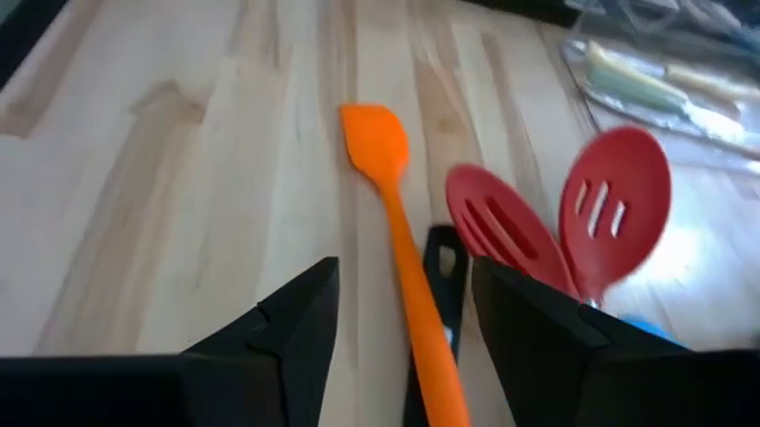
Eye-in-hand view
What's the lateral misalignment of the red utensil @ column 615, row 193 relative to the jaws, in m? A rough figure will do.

right 0.14 m

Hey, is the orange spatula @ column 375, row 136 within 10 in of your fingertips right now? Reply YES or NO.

YES

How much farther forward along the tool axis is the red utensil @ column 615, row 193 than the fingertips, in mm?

129 mm

